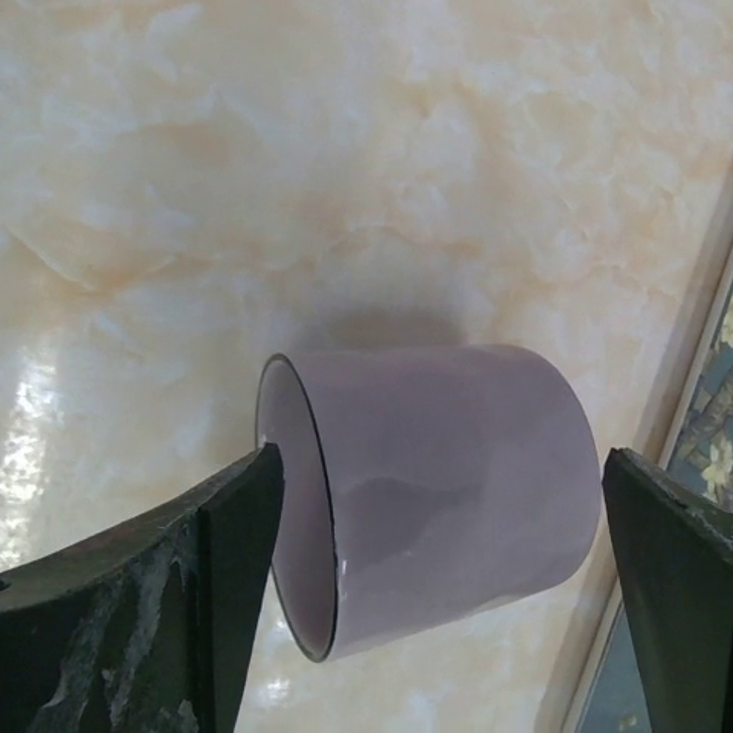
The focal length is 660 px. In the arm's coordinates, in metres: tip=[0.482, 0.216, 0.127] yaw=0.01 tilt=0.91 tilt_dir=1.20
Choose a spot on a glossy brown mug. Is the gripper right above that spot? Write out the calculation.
Glossy brown mug: at (431, 435)
Spot straight below the gripper: (411, 448)
Gap right in the picture ≈ 0.006 m
Gap up in the picture ≈ 0.003 m
Picture right, in the arm's axes = (cos(yaw), sin(yaw)) = (cos(0.01), sin(0.01)) = (1.000, 0.010)
Picture up, in the arm's axes = (-sin(yaw), cos(yaw)) = (-0.010, 1.000)
Move = gap right × picture right + gap up × picture up = 0.006 × (1.000, 0.010) + 0.003 × (-0.010, 1.000) = (0.006, 0.003) m
New position = tip + move = (0.482, 0.216) + (0.006, 0.003) = (0.488, 0.219) m
Length of the move = √(0.006² + 0.003²) = 0.007 m
Lined up (within 0.02 m)? 0.007 < 0.02, so yes
